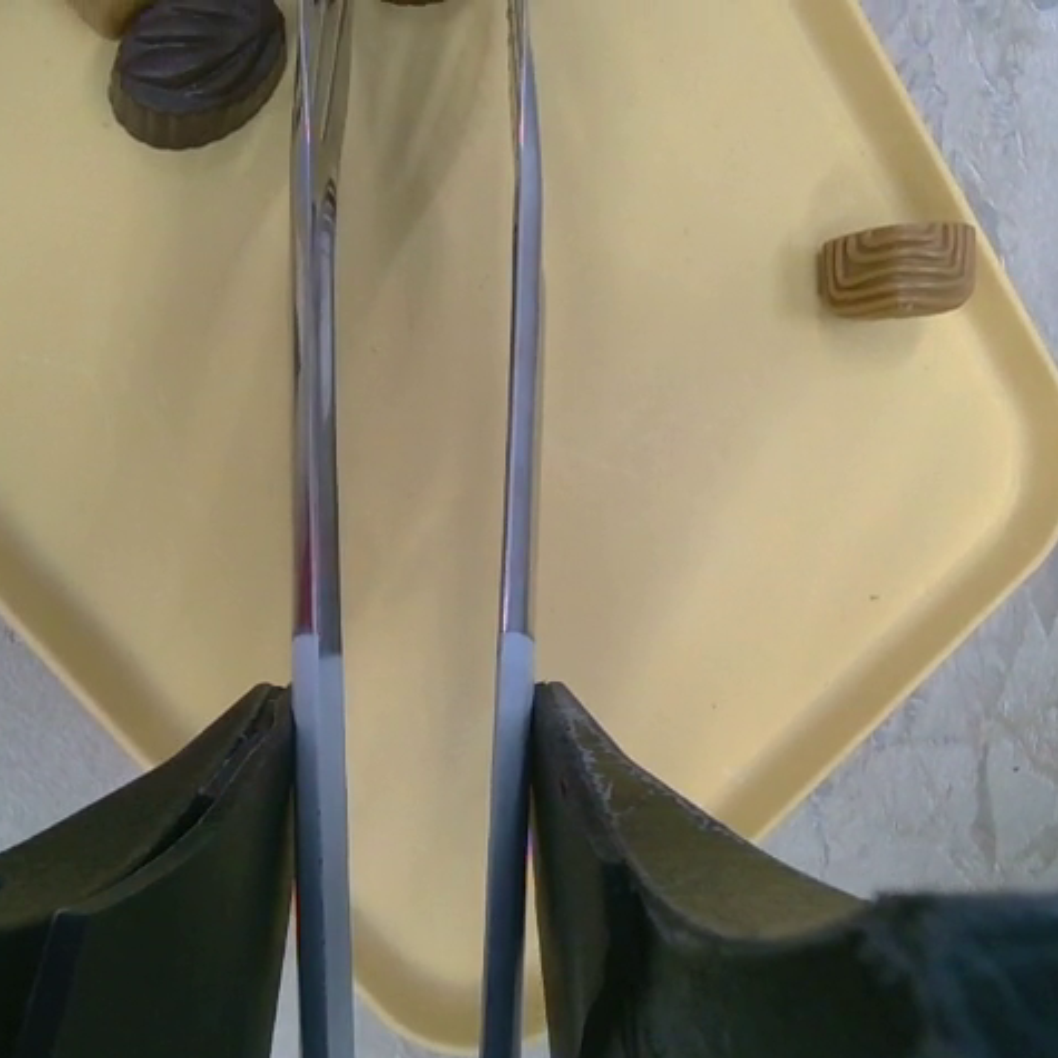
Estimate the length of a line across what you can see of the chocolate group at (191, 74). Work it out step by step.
Actual size: about 3.0 cm
Edge pixels: (112, 74), (279, 74)
Apparent size = 279 - 112 = 167 px
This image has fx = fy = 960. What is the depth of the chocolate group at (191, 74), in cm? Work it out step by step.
Depth = focal length * actual size / apparent size = 960 * 3.0 / 167 = 17.2 cm
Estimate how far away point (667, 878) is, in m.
0.074
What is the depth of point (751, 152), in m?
0.219
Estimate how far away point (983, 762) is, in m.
0.257
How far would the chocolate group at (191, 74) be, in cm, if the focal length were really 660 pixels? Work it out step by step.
Depth = focal length * actual size / apparent size = 660 * 3.0 / 167 = 11.9 cm
